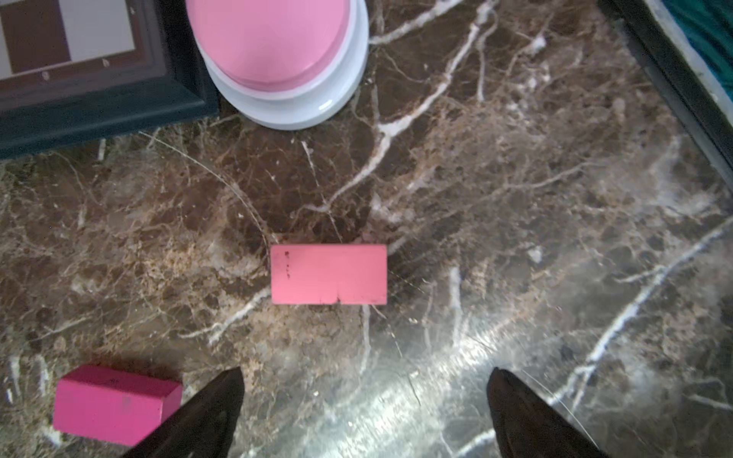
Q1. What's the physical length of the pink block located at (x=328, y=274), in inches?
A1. ~2.4 inches.

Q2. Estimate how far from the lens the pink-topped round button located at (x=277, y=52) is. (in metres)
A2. ~0.111 metres.

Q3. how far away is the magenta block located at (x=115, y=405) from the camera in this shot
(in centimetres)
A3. ~14.0 centimetres.

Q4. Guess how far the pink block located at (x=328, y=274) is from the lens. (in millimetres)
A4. ~133 millimetres.

